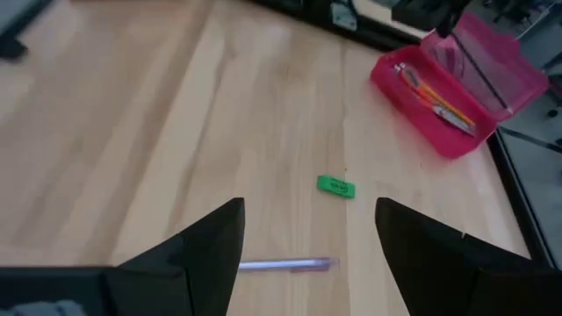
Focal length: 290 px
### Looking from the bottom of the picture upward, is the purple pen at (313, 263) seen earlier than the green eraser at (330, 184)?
yes

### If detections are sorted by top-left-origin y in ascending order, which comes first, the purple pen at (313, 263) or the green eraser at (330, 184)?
the green eraser

